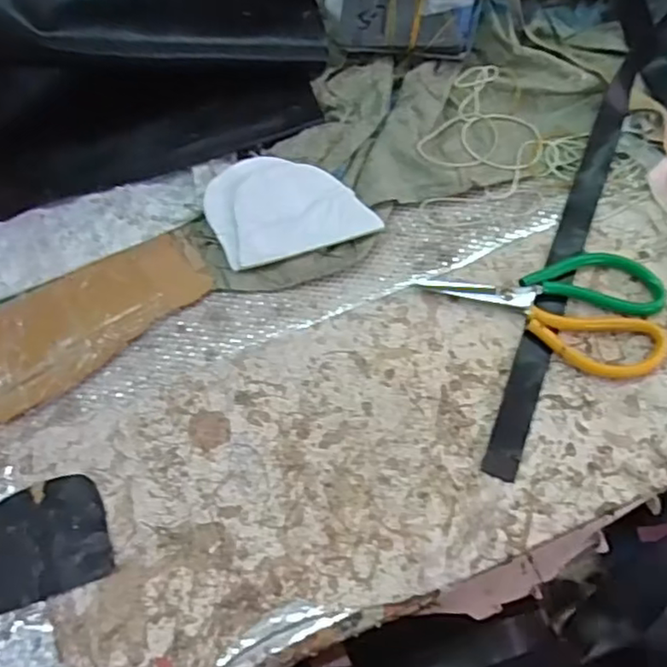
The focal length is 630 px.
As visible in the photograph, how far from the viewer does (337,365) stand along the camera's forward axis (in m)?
0.503

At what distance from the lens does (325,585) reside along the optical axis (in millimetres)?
428

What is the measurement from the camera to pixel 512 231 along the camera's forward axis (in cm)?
55.7

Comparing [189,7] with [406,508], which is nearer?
[406,508]

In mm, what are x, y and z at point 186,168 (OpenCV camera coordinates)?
(-137, -154, 582)

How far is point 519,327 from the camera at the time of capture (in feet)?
1.676

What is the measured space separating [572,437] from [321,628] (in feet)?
0.730

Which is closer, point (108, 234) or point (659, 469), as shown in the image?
point (659, 469)

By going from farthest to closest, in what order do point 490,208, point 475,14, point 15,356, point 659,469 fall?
point 475,14
point 490,208
point 15,356
point 659,469

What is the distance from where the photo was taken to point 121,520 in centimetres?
45.2

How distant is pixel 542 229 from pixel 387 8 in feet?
0.851

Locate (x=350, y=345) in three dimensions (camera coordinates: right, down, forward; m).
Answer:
(0.013, 0.010, 0.511)

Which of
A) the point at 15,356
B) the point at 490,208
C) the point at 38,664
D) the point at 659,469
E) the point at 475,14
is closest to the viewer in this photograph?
the point at 38,664

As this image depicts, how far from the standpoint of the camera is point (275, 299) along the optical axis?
53.2 centimetres

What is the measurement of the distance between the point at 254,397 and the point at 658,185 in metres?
0.395

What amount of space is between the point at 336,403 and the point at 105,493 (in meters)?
0.182

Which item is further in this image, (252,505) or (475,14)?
(475,14)

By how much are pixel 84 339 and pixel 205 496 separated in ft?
0.543

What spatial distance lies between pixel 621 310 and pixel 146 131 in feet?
1.450

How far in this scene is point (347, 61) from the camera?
2.088ft

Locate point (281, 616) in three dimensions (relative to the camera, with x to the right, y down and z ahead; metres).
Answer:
(-0.035, 0.185, 0.419)

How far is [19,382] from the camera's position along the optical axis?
0.497 m

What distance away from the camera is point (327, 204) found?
54.6 centimetres
